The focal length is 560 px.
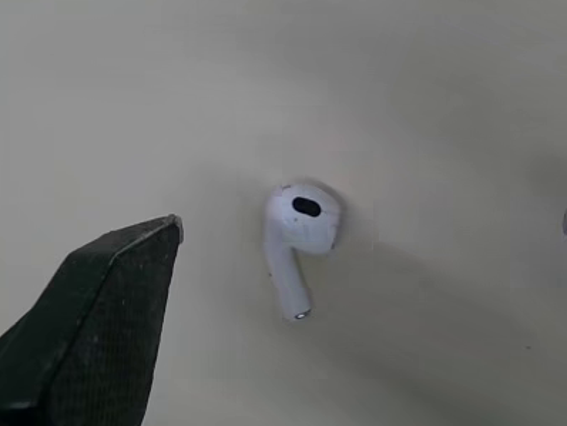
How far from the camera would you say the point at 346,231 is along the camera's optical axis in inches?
4.90

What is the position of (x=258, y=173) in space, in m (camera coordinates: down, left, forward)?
(-0.009, 0.006, 0.125)

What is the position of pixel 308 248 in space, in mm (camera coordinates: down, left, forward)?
(8, -6, 125)

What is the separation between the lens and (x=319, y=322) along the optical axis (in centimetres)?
12.5

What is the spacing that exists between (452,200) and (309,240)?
33mm

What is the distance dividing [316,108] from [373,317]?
0.049 meters

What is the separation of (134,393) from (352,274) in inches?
2.32

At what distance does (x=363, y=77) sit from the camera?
122 mm

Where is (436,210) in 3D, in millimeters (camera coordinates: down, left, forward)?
(-1, -35, 123)

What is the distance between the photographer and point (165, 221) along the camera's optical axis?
0.100m

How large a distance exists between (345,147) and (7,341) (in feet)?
0.262

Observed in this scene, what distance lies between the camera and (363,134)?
123 mm

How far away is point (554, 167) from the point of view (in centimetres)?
11.7

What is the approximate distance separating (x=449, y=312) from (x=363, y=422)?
30 mm

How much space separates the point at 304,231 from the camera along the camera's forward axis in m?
0.125

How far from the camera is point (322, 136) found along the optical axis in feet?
0.407

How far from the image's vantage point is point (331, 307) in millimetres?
125

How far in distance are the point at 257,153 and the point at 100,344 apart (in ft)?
0.209
